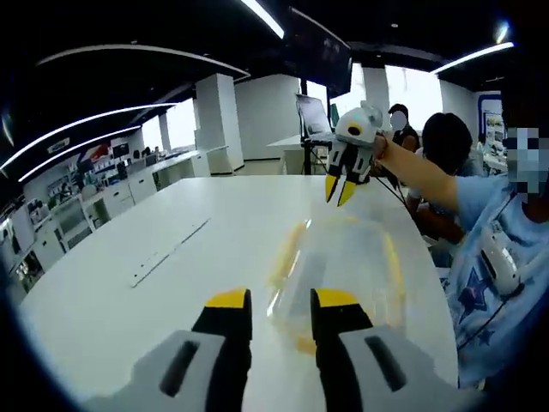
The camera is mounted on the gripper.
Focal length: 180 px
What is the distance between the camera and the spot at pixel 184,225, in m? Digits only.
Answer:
0.49
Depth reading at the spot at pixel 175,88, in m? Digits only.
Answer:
3.52
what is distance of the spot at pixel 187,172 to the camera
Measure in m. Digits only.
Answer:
2.78
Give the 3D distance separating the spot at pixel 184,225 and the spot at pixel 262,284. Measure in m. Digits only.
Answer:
0.35
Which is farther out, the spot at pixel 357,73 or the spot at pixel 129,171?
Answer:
spot at pixel 357,73
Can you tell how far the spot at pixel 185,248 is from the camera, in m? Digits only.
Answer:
0.39
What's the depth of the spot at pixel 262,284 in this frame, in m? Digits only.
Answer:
0.28
